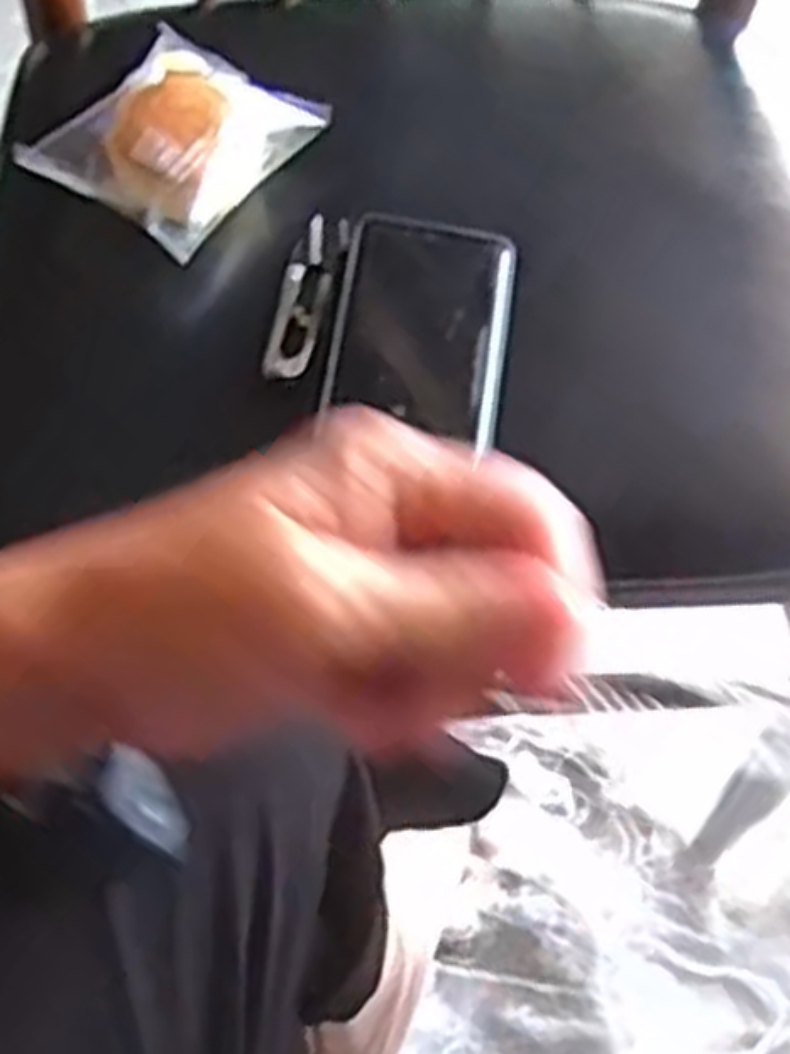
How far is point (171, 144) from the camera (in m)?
0.623
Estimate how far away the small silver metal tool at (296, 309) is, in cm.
62.9
